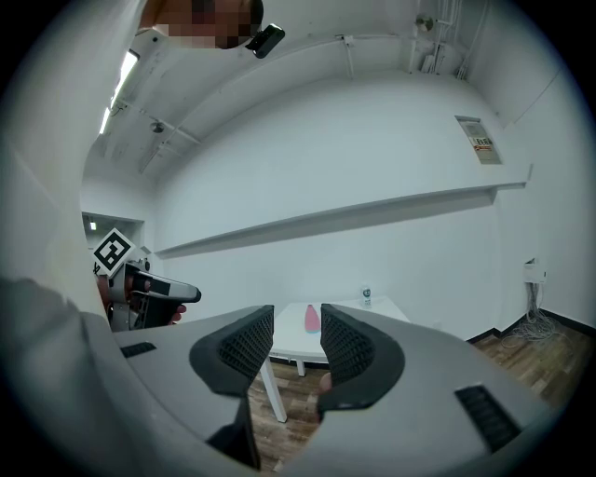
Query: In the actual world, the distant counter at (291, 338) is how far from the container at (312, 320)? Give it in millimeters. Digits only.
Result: 155
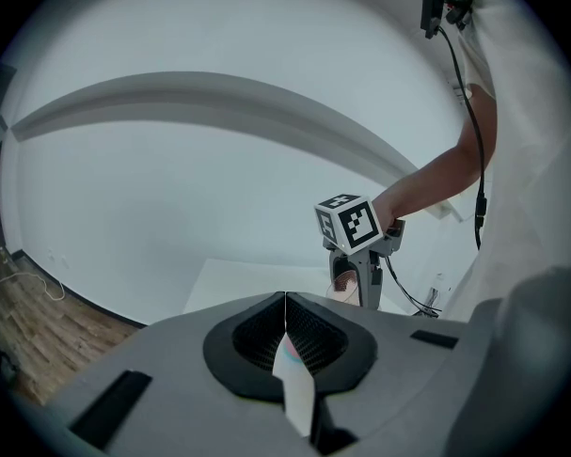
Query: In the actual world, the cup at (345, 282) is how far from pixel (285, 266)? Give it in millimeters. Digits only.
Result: 473
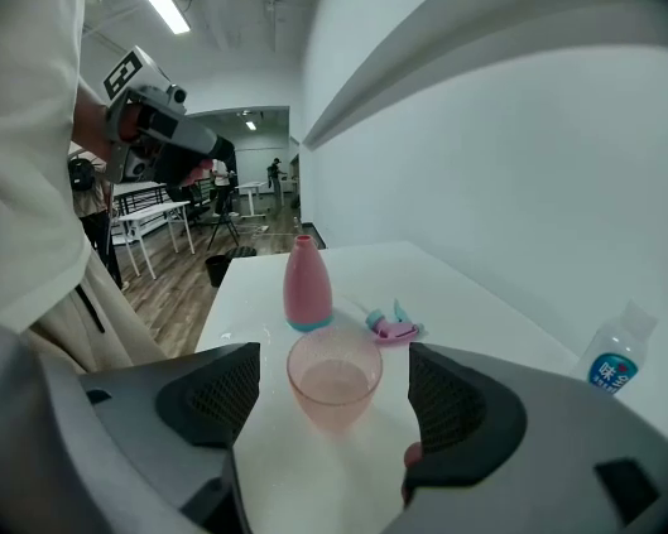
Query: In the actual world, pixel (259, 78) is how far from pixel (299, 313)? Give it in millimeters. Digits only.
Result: 3967
